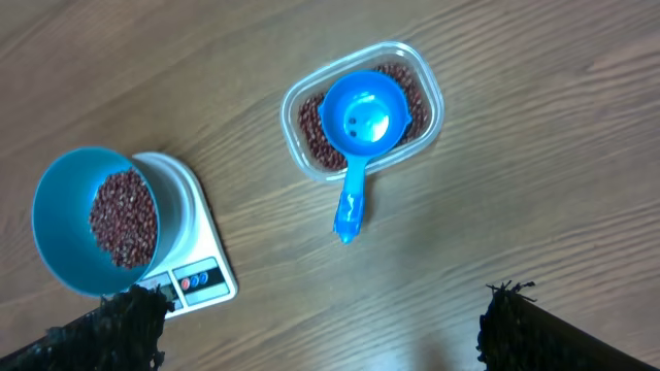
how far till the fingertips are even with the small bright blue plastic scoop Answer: Roughly 30 cm.
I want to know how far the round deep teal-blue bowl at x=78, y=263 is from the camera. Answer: Roughly 40 cm.
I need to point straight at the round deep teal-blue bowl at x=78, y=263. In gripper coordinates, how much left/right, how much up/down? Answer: Left 30 cm, down 18 cm.
